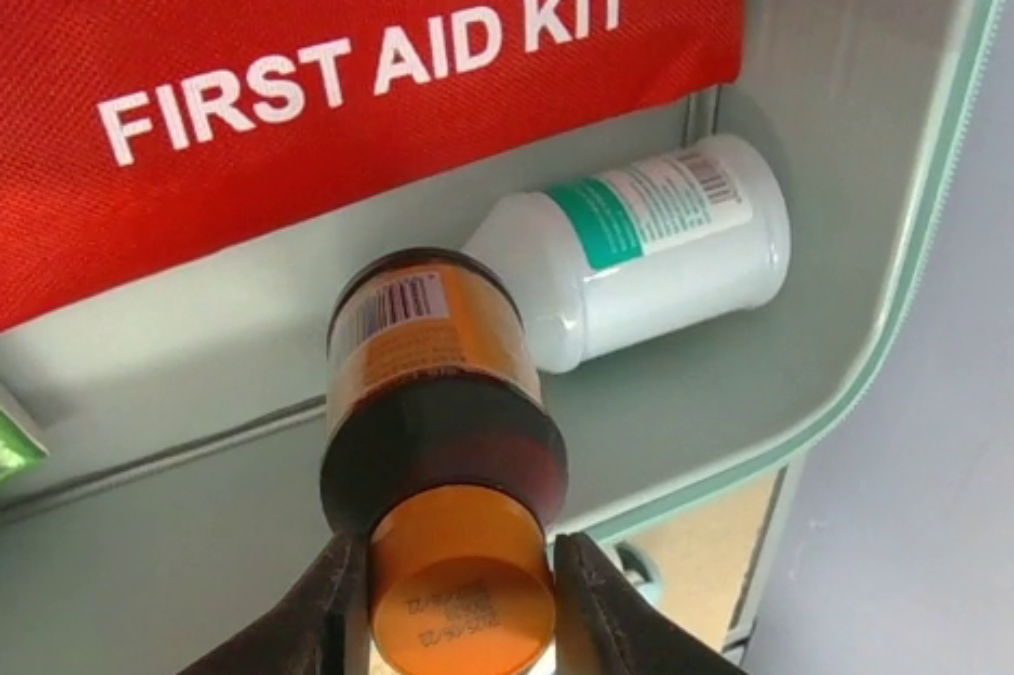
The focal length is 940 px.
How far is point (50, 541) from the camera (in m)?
0.22
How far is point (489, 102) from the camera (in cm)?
20.4
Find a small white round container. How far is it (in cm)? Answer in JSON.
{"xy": [628, 254], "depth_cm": 22.0}
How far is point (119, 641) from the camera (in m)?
0.20
